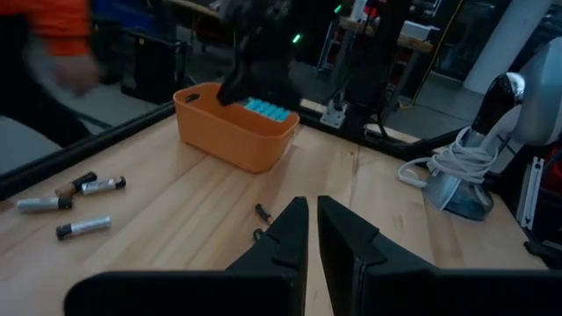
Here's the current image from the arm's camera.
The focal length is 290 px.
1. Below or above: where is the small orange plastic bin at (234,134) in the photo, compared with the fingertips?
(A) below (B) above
B
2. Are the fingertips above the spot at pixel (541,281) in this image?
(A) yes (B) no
A
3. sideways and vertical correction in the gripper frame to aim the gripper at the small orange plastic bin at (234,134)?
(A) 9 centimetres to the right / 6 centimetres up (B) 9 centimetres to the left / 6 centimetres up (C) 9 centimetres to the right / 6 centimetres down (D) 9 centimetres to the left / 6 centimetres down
D
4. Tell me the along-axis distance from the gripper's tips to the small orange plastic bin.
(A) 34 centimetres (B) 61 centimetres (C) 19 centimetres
A
